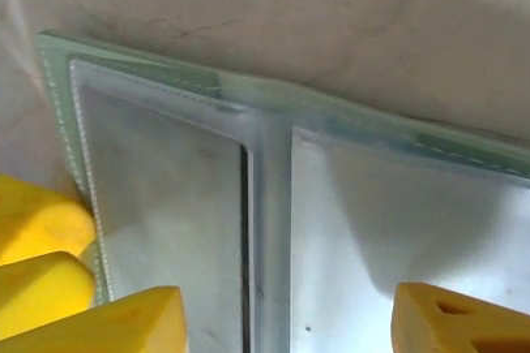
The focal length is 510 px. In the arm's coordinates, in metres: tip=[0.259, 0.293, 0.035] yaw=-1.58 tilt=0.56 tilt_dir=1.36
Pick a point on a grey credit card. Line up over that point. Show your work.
Grey credit card: at (161, 237)
Spot straight below the gripper: (319, 276)
Offset right in the picture ≈ -0.047 m
Offset up in the picture ≈ -0.008 m (measured in the arm's xy plane; from this camera angle, the point appears above the landing spot)
Picture right, in the arm's axes = (cos(yaw), sin(yaw)) = (cos(-1.58), sin(-1.58)) = (-0.009, -1.000)
Picture up, in the arm's axes = (-sin(yaw), cos(yaw)) = (1.000, -0.009)
Move = offset right × picture right + offset up × picture up = -0.047 × (-0.009, -1.000) + (-0.008) × (1.000, -0.009) = (-0.008, 0.047) m
Goal = tip + move = (0.259, 0.293) + (-0.008, 0.047) = (0.251, 0.340) m
Length of the move = √((-0.008)² + 0.047²) = 0.048 m
Already lined up (within 0.02 m)? 0.048 ≥ 0.02, so no
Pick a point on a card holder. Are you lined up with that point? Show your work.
Card holder: at (389, 133)
Spot straight below the gripper: (319, 276)
Offset right in the picture ≈ 0.013 m
Offset up in the picture ≈ 0.033 m
Picture right, in the arm's axes = (cos(yaw), sin(yaw)) = (cos(-1.58), sin(-1.58)) = (-0.009, -1.000)
Picture up, in the arm's axes = (-sin(yaw), cos(yaw)) = (1.000, -0.009)
Move = offset right × picture right + offset up × picture up = 0.013 × (-0.009, -1.000) + 0.033 × (1.000, -0.009) = (0.033, -0.013) m
Goal = tip + move = (0.259, 0.293) + (0.033, -0.013) = (0.292, 0.280) m
Length of the move = √(0.033² + (-0.013)²) = 0.035 m
Lined up (within 0.02 m)? 0.035 ≥ 0.02, so no
